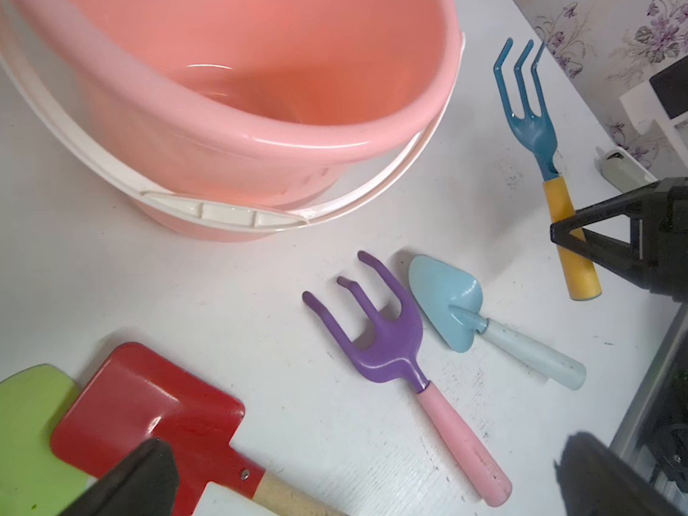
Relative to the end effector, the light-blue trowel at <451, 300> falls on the right.
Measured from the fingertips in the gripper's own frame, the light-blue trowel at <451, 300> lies 3.0 inches to the right, 5.5 inches down and 9.6 inches forward.
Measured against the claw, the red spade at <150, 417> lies left.
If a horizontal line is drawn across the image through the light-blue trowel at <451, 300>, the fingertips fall below it.
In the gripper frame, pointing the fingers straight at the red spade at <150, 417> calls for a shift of 5.2 inches to the left and 4.7 inches down.
